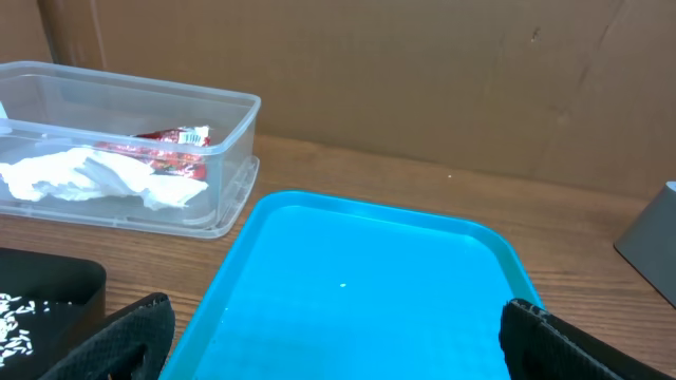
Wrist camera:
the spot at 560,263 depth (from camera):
16 inches
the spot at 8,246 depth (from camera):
12 inches
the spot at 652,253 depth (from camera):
16 inches
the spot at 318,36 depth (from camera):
21 inches
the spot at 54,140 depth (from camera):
12 inches
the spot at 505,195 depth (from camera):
22 inches
